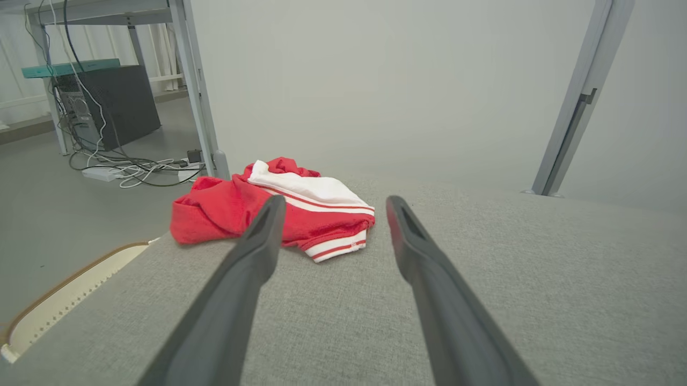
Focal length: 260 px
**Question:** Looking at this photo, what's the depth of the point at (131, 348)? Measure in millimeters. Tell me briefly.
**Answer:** The range from the camera to the point at (131, 348) is 201 mm.

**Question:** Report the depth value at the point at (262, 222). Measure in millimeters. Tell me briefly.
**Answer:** The camera is separated from the point at (262, 222) by 87 mm.

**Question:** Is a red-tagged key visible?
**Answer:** No

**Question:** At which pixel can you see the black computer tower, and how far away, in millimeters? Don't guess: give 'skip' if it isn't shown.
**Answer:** (107, 107), 1486 mm

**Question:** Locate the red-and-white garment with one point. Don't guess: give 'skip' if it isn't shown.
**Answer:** (316, 214)

